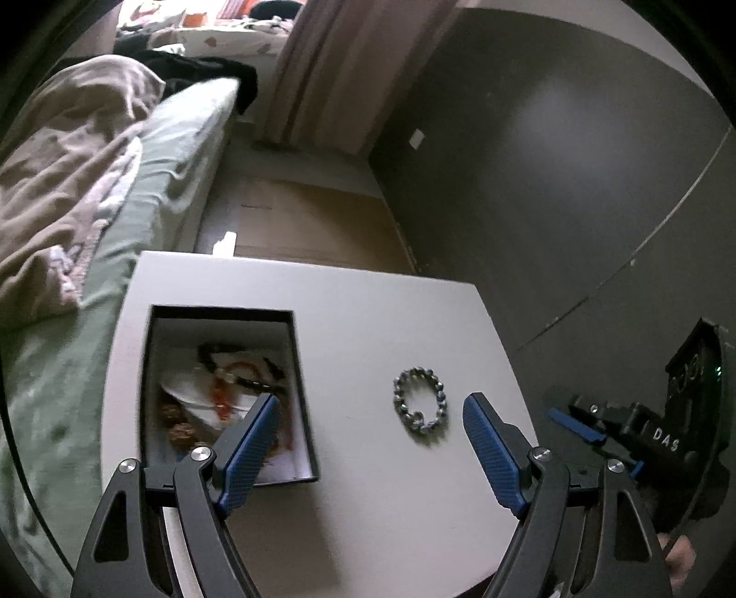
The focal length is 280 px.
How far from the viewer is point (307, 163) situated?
4.259 feet

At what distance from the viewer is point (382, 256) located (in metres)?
1.099

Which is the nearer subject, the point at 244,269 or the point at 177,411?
the point at 177,411

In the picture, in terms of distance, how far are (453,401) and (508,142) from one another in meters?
0.841

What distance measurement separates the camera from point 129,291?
0.192 metres

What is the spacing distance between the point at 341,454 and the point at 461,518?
13.3 cm

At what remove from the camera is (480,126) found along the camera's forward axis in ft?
2.553

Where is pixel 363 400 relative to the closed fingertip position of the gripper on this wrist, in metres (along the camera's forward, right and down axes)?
(0.112, -0.006, 0.037)

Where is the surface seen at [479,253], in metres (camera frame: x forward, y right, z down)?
(0.827, 0.342, -0.206)

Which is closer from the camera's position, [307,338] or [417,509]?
[417,509]

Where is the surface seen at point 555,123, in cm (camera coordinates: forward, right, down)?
(52.6, 52.3, -55.4)

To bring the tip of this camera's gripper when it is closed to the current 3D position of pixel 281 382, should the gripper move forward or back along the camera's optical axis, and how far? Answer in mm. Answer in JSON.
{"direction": "forward", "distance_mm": 62}

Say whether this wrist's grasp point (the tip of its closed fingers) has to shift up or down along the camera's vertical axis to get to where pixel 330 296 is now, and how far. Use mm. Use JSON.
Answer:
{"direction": "up", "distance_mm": 59}

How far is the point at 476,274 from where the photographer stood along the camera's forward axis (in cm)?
84.2

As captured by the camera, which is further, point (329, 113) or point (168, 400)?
point (329, 113)

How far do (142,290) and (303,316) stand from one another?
164mm

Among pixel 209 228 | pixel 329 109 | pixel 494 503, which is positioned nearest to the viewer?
pixel 494 503

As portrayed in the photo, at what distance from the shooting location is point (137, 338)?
0.177 metres

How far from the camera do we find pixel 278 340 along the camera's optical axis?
0.196 metres

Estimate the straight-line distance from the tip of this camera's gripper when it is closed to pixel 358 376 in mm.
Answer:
125

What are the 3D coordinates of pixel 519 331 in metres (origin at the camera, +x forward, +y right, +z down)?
(0.693, 0.402, 0.033)

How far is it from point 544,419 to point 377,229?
0.976 metres

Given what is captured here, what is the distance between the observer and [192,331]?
0.560ft

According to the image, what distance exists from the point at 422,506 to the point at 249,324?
20.5 centimetres

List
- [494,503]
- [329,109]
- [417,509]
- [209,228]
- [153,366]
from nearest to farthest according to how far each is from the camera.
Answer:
1. [153,366]
2. [417,509]
3. [494,503]
4. [209,228]
5. [329,109]

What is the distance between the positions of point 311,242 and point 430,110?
0.835m

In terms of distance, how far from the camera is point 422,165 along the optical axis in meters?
1.088
